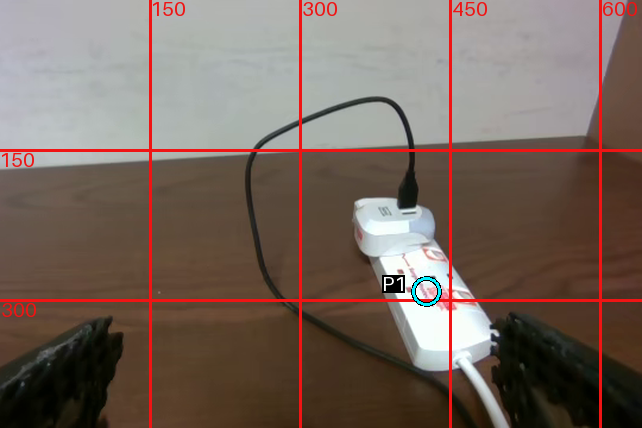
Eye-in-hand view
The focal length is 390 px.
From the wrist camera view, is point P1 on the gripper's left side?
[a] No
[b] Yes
[a] No
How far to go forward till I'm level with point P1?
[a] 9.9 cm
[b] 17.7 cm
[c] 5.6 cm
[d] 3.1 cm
[b] 17.7 cm
